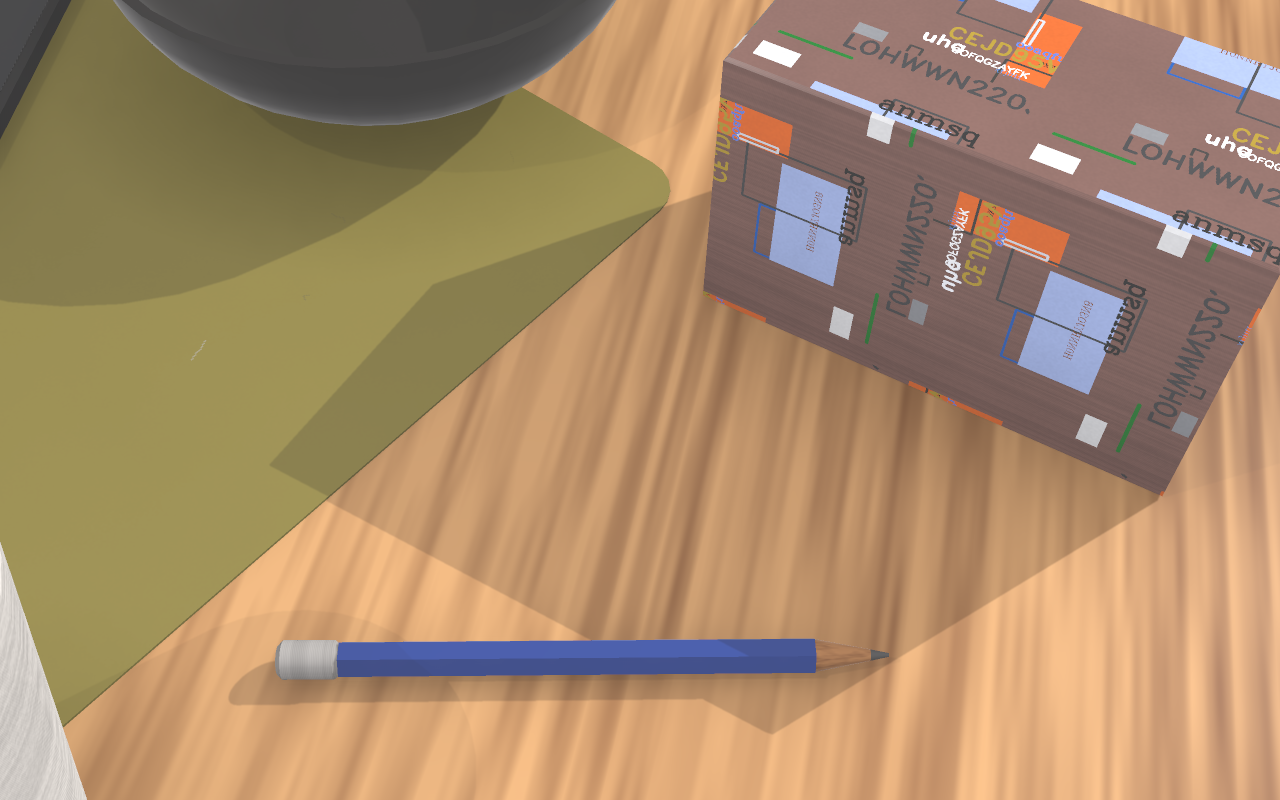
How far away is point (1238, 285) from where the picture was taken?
28.8 centimetres

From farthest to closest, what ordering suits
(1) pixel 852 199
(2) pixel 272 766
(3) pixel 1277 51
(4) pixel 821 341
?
(3) pixel 1277 51, (4) pixel 821 341, (1) pixel 852 199, (2) pixel 272 766

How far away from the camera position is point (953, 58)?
317mm

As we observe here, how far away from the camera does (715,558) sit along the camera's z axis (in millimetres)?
327

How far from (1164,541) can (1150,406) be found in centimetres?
3.3

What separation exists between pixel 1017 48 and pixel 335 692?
0.197 m

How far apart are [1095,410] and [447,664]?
0.152 meters

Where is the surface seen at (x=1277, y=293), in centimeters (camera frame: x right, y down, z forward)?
(16.3, -2.7, 38.1)

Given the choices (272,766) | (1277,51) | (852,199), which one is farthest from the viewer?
(1277,51)

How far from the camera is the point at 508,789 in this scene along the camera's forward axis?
293mm

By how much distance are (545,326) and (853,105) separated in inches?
3.93

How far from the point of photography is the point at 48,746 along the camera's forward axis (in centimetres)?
24.1

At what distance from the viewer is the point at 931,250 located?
32.3 cm

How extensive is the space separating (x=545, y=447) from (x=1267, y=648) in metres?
0.163

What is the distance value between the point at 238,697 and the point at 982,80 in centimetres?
20.0

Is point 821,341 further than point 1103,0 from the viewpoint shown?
No

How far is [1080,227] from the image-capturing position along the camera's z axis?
298mm

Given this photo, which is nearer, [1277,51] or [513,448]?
[513,448]

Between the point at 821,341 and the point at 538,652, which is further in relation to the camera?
the point at 821,341

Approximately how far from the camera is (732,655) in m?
0.304

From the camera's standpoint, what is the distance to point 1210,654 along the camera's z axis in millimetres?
316

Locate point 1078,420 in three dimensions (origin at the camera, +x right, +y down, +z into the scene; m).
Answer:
(0.099, 0.005, 0.336)

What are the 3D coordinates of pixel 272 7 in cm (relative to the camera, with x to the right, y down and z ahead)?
(-10.7, -11.4, 43.3)
